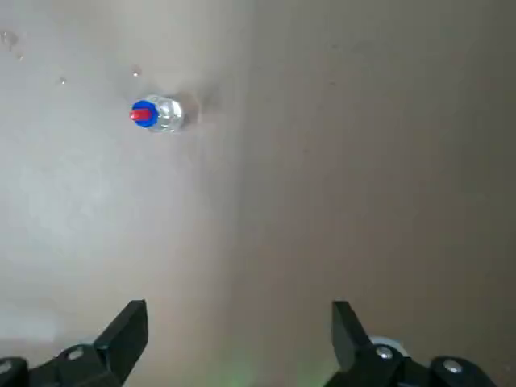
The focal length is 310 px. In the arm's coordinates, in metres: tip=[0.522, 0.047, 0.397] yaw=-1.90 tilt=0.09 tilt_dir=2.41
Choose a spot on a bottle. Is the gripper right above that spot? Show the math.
Bottle: at (158, 113)
Spot straight below the gripper: (262, 181)
Error right in the picture ≈ -0.138 m
Error up in the picture ≈ 0.111 m
Picture right, in the arm's axes = (cos(yaw), sin(yaw)) = (cos(-1.90), sin(-1.90)) = (-0.323, -0.946)
Picture up, in the arm's axes = (-sin(yaw), cos(yaw)) = (0.946, -0.323)
Move = error right * picture right + error up * picture up = -0.138 * (-0.323, -0.946) + 0.111 * (0.946, -0.323) = (0.150, 0.095) m
Target = tip + move = (0.522, 0.047) + (0.150, 0.095) = (0.672, 0.142) m
Length of the move = sqrt(0.150^2 + 0.095^2) = 0.178 m
Lined up (within 0.02 m)? 0.178 >= 0.02, so no
